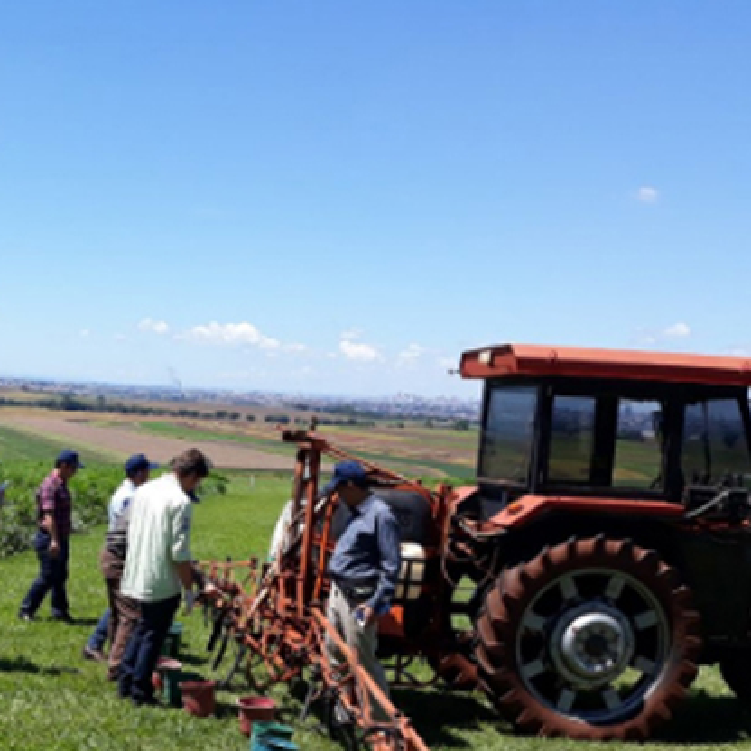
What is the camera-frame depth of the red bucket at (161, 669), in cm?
785.5
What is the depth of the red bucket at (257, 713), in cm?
706.2
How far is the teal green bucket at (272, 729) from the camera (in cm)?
647.7
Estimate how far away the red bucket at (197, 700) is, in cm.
745.3
